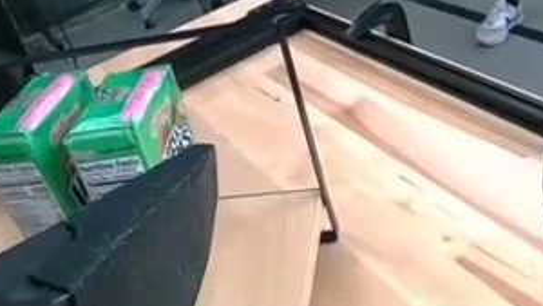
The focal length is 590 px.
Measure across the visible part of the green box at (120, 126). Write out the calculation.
True span ≈ 7.5 cm
Endpoints: (70, 154), (180, 94)
Span in the image = √((180 − 70)² + (154 − 94)²) = 125 px
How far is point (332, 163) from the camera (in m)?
0.516
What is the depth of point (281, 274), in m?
0.360
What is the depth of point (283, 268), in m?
0.364
